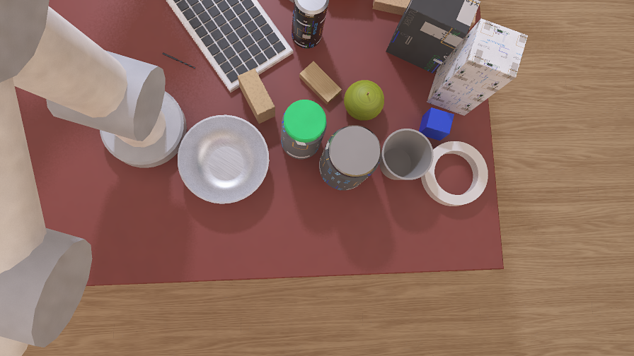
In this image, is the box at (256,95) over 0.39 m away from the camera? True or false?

True

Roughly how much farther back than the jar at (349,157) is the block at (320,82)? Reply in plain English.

By about 0.138 m.

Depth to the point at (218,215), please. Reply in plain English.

About 0.824 m.

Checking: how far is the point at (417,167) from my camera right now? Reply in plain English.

Maybe 0.826 m.

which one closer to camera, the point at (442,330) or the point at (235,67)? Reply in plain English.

Looks like the point at (235,67).

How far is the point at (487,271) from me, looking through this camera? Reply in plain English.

About 1.501 m from the camera.

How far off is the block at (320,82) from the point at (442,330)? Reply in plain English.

About 0.933 m apart.

